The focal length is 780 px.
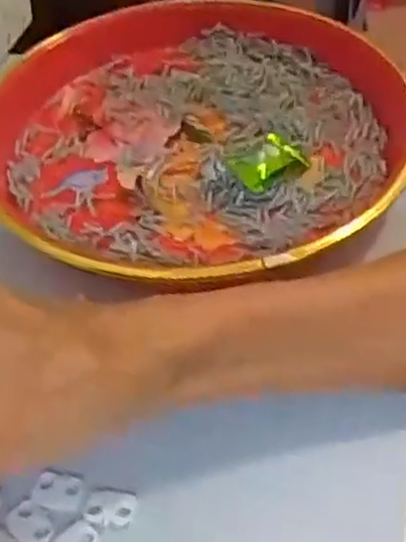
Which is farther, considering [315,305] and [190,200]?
[190,200]

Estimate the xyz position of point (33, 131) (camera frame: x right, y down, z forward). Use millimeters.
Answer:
(-93, -77, 429)

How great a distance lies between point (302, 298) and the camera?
0.268 m

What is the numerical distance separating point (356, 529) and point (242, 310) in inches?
3.61

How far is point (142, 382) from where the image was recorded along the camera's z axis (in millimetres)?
247

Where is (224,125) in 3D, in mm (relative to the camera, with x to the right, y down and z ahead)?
(12, -79, 420)

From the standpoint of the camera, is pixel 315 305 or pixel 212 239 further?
pixel 212 239

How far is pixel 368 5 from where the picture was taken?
2.161 metres

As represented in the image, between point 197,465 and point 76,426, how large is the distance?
7.1 centimetres

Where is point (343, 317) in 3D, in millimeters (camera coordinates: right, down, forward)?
(49, 16, 271)

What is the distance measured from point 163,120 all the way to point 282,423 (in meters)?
0.200

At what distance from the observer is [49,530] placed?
0.911 ft

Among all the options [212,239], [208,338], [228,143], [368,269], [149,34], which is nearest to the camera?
[208,338]

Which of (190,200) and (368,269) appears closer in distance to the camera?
(368,269)

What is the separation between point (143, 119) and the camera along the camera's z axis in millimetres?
431

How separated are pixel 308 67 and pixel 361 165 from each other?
89 mm

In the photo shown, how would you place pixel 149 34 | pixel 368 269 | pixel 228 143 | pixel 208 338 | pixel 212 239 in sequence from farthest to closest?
pixel 149 34 > pixel 228 143 > pixel 212 239 > pixel 368 269 > pixel 208 338

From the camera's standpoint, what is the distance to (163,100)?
440mm

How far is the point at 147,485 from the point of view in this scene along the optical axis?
0.285m

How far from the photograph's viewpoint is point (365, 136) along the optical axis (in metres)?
0.405

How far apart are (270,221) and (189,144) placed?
0.254 feet

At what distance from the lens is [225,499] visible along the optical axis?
286 millimetres

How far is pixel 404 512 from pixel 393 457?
2.0 cm
